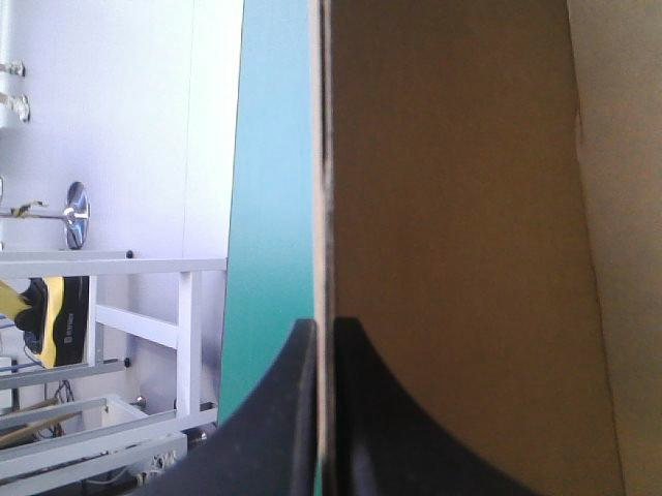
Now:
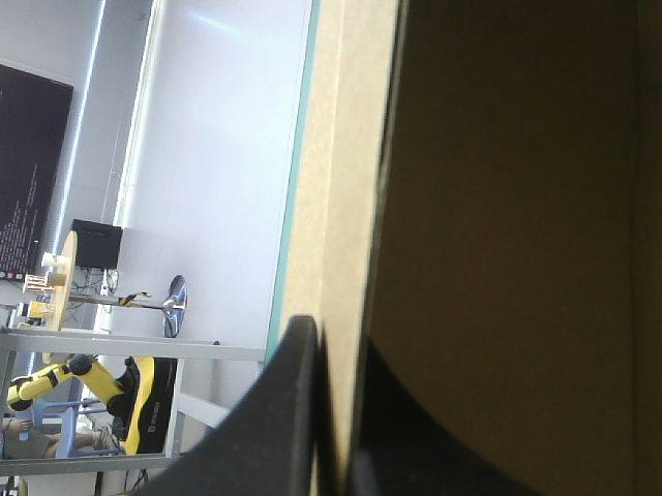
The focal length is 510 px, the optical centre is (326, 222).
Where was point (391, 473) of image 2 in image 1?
on the gripper
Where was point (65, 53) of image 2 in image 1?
out of view
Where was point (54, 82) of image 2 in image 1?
out of view
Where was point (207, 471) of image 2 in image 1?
on the gripper
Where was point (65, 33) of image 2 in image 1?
out of view
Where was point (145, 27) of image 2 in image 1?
out of view
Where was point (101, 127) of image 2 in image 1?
out of view
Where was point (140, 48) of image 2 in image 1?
out of view
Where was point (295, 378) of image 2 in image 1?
on the gripper
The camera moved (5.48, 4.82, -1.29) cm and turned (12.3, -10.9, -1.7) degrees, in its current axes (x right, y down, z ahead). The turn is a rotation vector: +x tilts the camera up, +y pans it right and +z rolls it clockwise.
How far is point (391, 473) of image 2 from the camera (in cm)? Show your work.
Match in image 1: it moves with the camera, so can't triangulate
Depth ≈ 6.2 cm
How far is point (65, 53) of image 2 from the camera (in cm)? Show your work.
Match in image 1: out of view, so can't triangulate
Depth ≈ 337.6 cm
